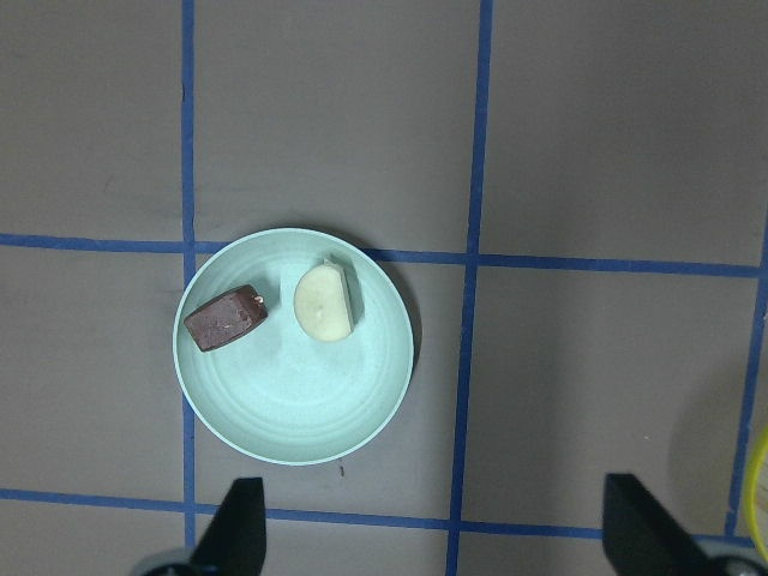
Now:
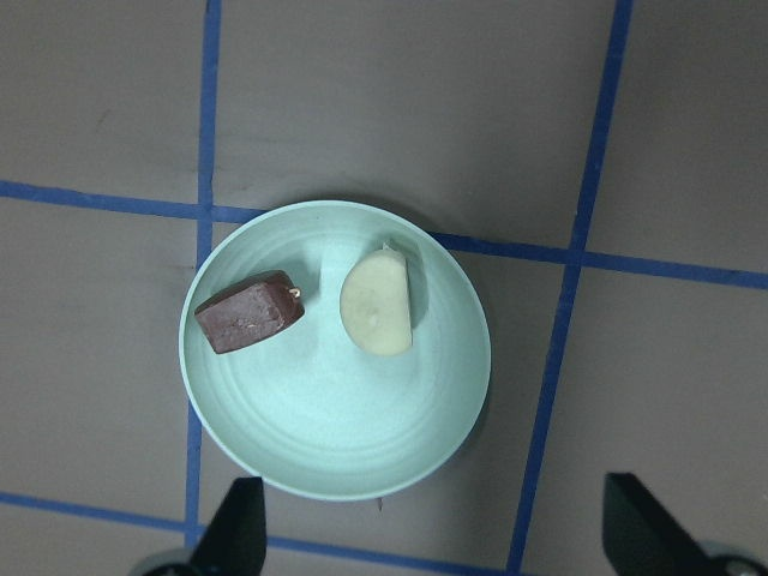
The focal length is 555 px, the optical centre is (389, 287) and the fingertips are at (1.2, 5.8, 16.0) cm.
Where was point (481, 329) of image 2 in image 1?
[404, 318]
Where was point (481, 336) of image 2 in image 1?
[404, 323]
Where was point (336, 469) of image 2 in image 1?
[303, 442]
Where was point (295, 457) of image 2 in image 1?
[270, 435]
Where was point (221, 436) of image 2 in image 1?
[210, 421]
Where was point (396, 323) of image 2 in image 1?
[337, 315]
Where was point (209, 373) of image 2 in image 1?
[198, 372]
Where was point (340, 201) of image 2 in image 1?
[288, 228]
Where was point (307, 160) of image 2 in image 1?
[264, 202]
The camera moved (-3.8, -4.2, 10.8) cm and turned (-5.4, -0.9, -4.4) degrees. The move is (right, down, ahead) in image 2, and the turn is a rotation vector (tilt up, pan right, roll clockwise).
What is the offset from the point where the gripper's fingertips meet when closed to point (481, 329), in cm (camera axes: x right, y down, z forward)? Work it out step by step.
In image 1: (404, 318)
Lens distortion: small
Without the rotation = (404, 318) rotated by (5.4, 0.9, 4.4) degrees = (412, 267)
Shift in x = 412 - 481 = -69 px
Pixels from centre = 412 - 389 = 23 px
Depth = (focal length * move right - pixels from centre * move ahead) / shift = (555 * (-3.8) - 23 * 10.8) / (-69) = (-2109 - 248.4) / (-69) = -2357.4 / (-69) = 34.2 cm
Right of the camera = (x - centre x) * depth / focal length = (481 - 389) * 34.2 / 555 = 5.7 cm
Down from the camera = (y - centre y) * depth / focal length = (329 - 287) * 34.2 / 555 = 2.6 cm
From the fingertips = (right, down, depth) - fingertips = (5.7, 2.6, 34.2) - (1.2, 5.8, 16.0) = (4.5, -3.2, 18.2) cm
Would the fingertips close on that exact spot? no
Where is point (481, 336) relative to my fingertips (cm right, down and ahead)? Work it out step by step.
In image 1: (404, 323)
Lens distortion: small
Without the rotation = (404, 323) rotated by (5.4, 0.9, 4.4) degrees = (412, 272)
Shift in x = 412 - 481 = -69 px
Pixels from centre = 412 - 389 = 23 px
Depth = (focal length * move right - pixels from centre * move ahead) / shift = (555 * (-3.8) - 23 * 10.8) / (-69) = (-2109 - 248.4) / (-69) = -2357.4 / (-69) = 34.2 cm
Right of the camera = (x - centre x) * depth / focal length = (481 - 389) * 34.2 / 555 = 5.7 cm
Down from the camera = (y - centre y) * depth / focal length = (336 - 287) * 34.2 / 555 = 3.0 cm
From the fingertips = (right, down, depth) - fingertips = (5.7, 3.0, 34.2) - (1.2, 5.8, 16.0) = (4.5, -2.8, 18.2) cm
Would the fingertips close on that exact spot? no
